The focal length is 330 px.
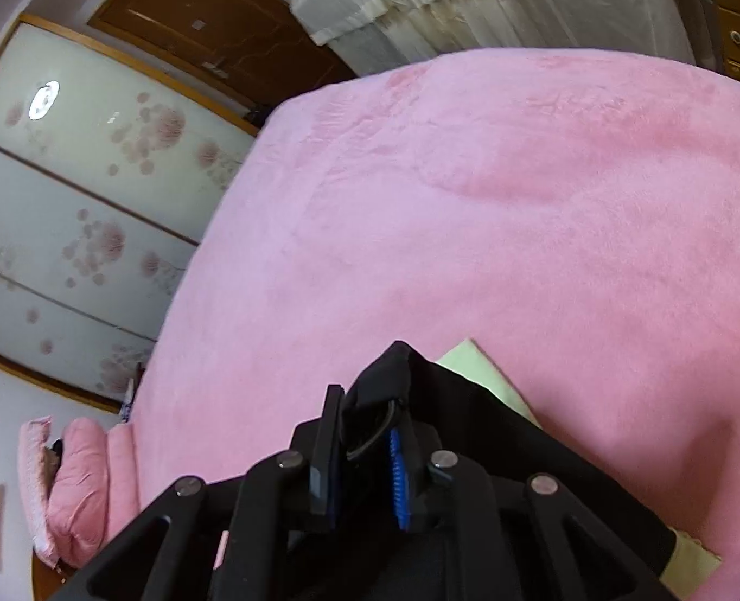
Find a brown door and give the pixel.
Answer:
[209, 16]

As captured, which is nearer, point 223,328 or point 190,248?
point 223,328

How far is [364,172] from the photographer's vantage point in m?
0.45

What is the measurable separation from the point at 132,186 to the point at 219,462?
1.58 m

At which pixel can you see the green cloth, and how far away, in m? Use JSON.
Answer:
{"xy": [475, 362], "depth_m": 0.230}

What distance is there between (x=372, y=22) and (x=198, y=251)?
3.819 feet

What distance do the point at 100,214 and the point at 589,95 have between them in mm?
1973

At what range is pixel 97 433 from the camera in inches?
38.83

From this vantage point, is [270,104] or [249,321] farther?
[270,104]

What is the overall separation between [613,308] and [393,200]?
0.27 meters

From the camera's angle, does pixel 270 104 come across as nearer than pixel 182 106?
No

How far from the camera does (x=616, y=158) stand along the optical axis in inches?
7.61

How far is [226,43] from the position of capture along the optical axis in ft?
4.94

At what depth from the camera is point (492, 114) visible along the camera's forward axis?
0.31 m

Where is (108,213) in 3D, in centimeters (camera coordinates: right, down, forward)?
(-138.5, -47.1, 132.4)

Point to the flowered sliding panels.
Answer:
(62,205)

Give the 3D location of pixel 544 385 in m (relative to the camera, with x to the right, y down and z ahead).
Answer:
(0.116, 0.056, 0.193)

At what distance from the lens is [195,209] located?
163.8 centimetres

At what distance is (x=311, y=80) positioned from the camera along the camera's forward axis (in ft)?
6.46

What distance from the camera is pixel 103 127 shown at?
3.560 feet
